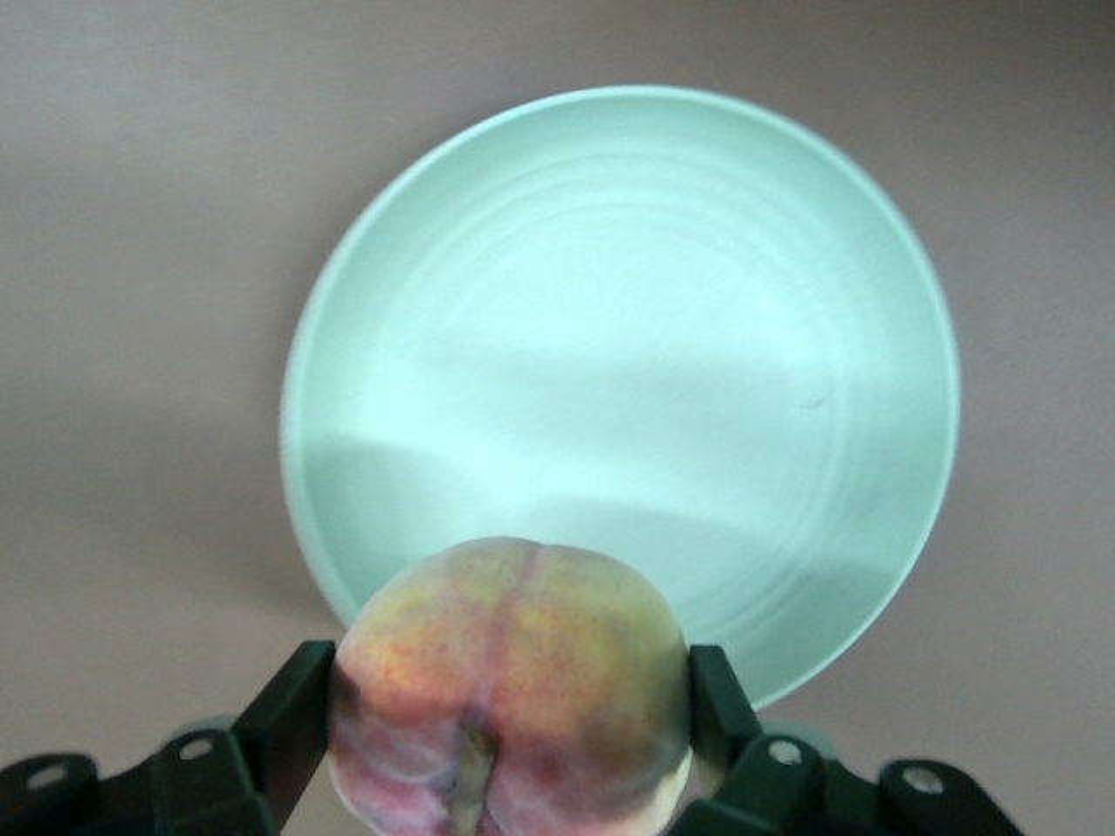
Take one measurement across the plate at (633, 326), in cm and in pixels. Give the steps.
Physical size ≈ 22.6 cm
Edge pixels: (303, 312), (956, 443)
Size in the image = √((956 − 303)² + (443 − 312)²) = 666 px
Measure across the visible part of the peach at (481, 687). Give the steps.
Physical size ≈ 7.3 cm
Edge pixels: (333, 687), (687, 687)
Size in the image = 687 − 333 = 354 px
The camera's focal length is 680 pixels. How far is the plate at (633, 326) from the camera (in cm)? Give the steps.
Distance from the camera = focal length × physical size / size in the image = 680 × 22.6 / 666 = 23.1 cm
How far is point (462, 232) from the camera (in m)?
0.216
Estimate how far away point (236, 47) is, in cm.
20.7
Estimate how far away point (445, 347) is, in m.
0.228
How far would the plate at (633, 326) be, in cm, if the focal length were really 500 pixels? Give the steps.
Distance from the camera = focal length × physical size / size in the image = 500 × 22.6 / 666 = 17.0 cm
